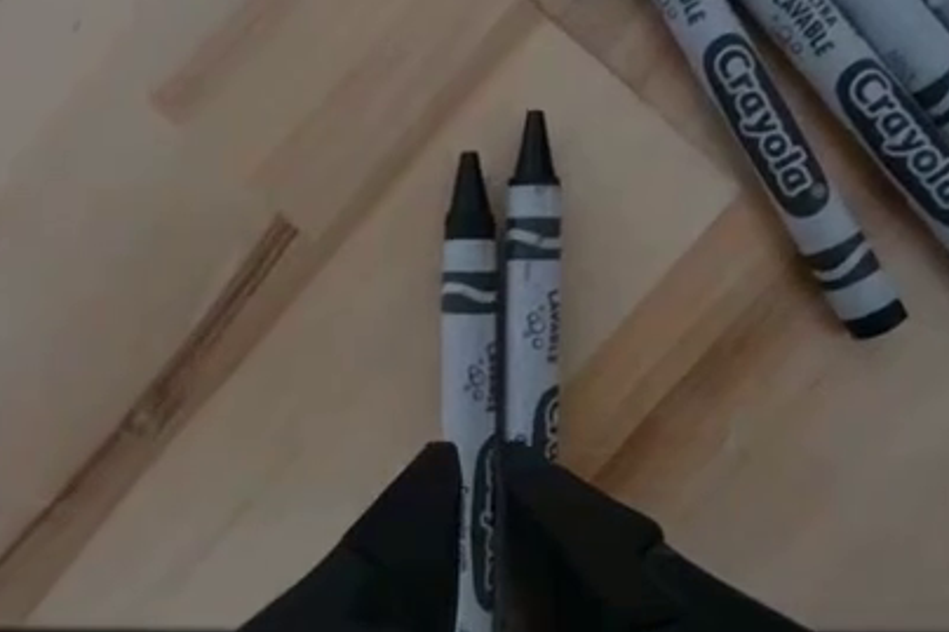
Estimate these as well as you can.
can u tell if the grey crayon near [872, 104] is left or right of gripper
I'm going with right.

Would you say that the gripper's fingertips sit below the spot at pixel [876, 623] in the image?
No.

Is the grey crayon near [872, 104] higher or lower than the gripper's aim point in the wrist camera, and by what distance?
Looks like 5.1 cm up.

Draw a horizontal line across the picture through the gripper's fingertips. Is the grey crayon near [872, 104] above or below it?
The grey crayon near [872, 104] appears above the gripper's fingertips in the picture.

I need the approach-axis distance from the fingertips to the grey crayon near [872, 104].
The grey crayon near [872, 104] is 2.2 cm ahead.

